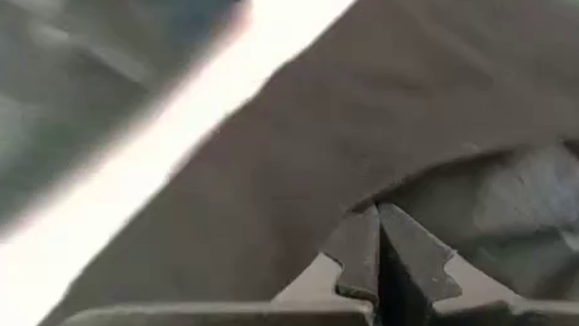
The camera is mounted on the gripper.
How much deeper does the surface at column 140, row 89 sit in the image than the surface at column 403, row 301 (cm)? Format: JSON -> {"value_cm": 17.8}
How much deeper does the surface at column 125, row 123 sit in the image than the surface at column 459, row 287 (cm)? Format: JSON -> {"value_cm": 18.8}
Can you tell how far the surface at column 192, row 94 is from the camera (cm)? Format: JSON -> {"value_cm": 25.2}
How far into the scene is the surface at column 47, row 206, counting from the camera (cm)? Format: JSON -> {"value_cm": 24.3}
Distance, the surface at column 460, row 17 to the surface at column 125, row 123 (cm)? Format: JSON -> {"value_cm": 20.6}
